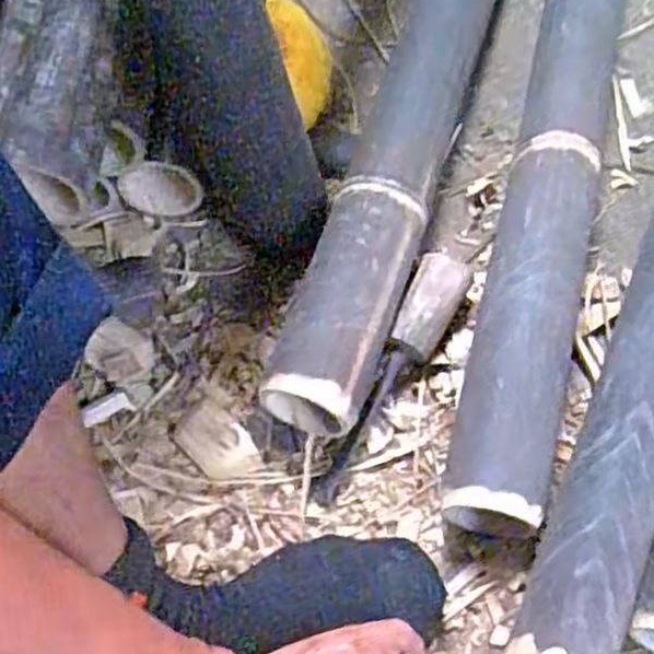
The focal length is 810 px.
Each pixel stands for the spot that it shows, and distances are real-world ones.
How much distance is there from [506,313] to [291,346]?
158mm

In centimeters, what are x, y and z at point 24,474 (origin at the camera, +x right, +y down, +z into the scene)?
(-13.7, 6.7, 36.6)

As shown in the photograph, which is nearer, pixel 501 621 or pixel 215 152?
pixel 501 621

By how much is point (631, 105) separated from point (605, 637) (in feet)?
1.556

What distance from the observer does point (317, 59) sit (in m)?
0.749

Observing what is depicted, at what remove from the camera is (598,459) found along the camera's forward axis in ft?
1.707

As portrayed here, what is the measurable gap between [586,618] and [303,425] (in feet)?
0.750

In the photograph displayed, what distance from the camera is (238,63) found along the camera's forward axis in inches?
23.83

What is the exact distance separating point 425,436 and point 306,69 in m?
0.349

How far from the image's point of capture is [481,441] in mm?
546

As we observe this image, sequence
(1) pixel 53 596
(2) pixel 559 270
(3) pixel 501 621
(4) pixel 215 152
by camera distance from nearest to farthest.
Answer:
(1) pixel 53 596
(3) pixel 501 621
(2) pixel 559 270
(4) pixel 215 152

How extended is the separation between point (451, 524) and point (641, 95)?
42.9 centimetres

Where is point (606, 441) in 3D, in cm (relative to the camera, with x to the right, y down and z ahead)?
(18.2, 7.5, 52.3)

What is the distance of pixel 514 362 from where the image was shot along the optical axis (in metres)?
0.563

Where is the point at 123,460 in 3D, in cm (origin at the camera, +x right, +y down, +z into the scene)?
(-14.6, 9.7, 57.8)

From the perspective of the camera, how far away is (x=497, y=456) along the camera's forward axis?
1.774 ft

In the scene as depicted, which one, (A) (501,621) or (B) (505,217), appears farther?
(B) (505,217)

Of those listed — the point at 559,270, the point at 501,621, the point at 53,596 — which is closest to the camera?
the point at 53,596

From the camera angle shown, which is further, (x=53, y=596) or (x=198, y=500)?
(x=198, y=500)

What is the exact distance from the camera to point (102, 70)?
521 millimetres

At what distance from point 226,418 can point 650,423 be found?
0.294 m

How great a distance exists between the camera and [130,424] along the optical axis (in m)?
0.591

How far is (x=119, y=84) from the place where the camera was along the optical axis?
0.545 metres
